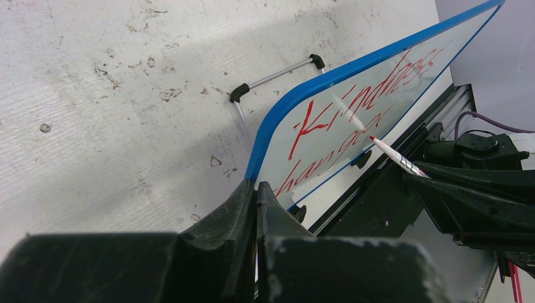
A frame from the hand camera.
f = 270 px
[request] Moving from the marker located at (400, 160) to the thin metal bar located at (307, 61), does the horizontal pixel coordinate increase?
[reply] No
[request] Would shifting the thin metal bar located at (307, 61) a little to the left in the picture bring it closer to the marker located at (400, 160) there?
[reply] No
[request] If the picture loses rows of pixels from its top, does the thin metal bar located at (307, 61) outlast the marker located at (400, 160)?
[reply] No
